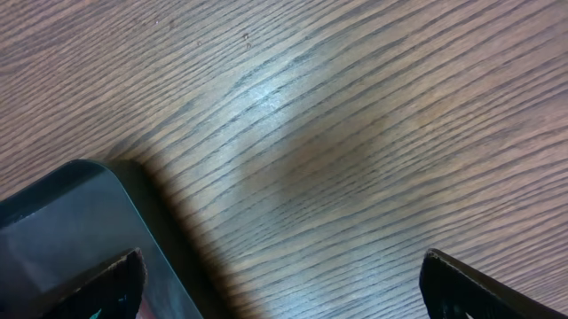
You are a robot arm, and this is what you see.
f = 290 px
Prompt: Distance from the jaw tips to the wet black tray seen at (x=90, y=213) along the approach axis?
(A) 0.028 meters (B) 0.210 meters (C) 0.055 meters (D) 0.107 meters
Response: D

Prompt: Left/right offset of the wet black tray with respect to the end effector?
(A) left 0.146 meters (B) right 0.146 meters
Response: A

